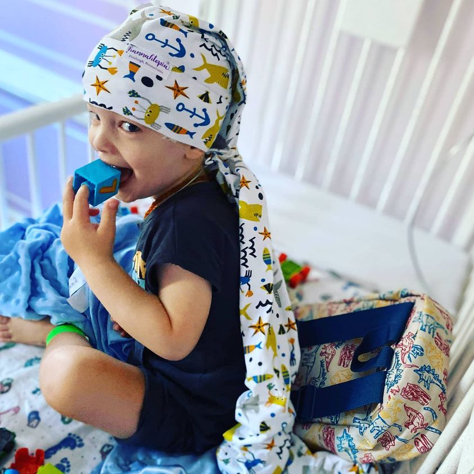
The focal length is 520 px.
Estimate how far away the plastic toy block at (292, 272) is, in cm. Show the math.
Edge pixels: (278, 256), (310, 271)
Physical size ~ 8.3 cm
Size in the image = sqrt((310 - 278)**2 + (271 - 256)**2) = 35 px
Depth = focal length * physical size / size in the image = 520 * 8.3 / 35 = 123.3 cm
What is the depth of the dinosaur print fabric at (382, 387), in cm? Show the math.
Edge pixels: (374, 294), (374, 462)
Physical size ~ 26.0 cm
Size in the image = 462 - 294 = 168 px
Depth = focal length * physical size / size in the image = 520 * 26.0 / 168 = 80.5 cm
